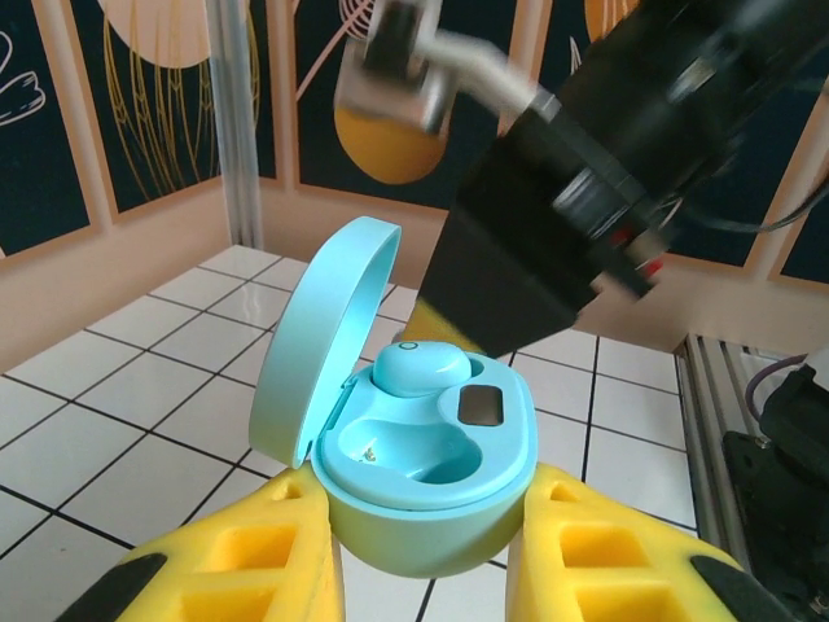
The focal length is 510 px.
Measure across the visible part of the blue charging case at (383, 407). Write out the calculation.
Physical size ≈ 5.3 cm
Endpoints: (293, 297), (500, 549)
Size in pixels = √((500 - 293)² + (549 - 297)²) = 326 px
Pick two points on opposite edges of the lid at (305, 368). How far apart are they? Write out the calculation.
Physical size ≈ 4.9 cm
Endpoints: (268, 453), (372, 219)
Size in pixels = √((372 - 268)² + (453 - 219)²) = 256 px
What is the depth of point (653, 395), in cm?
60.0
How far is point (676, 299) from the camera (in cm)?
71.4
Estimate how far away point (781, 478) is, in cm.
42.3
